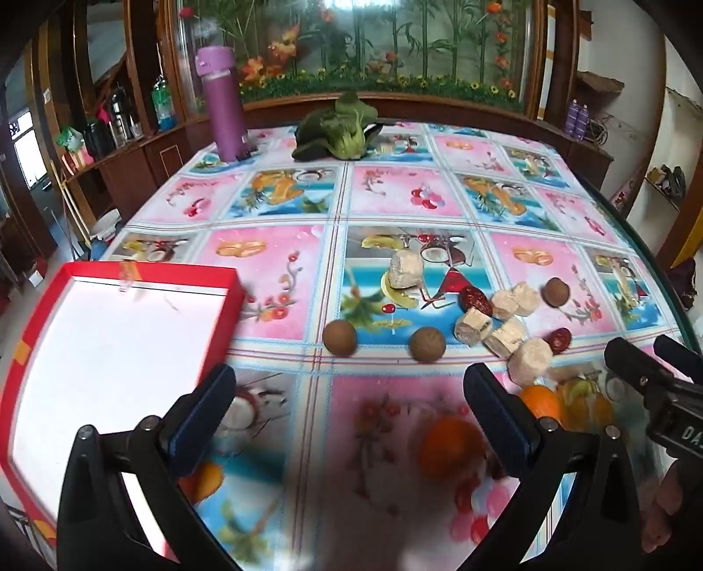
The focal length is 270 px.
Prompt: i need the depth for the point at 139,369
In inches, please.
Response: 5.8

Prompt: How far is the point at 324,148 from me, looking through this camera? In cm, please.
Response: 35.8

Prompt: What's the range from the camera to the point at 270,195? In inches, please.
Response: 11.9

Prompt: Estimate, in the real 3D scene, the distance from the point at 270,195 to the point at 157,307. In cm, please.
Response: 18.5

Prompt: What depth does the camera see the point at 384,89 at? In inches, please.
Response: 38.3

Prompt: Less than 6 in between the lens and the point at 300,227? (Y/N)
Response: N

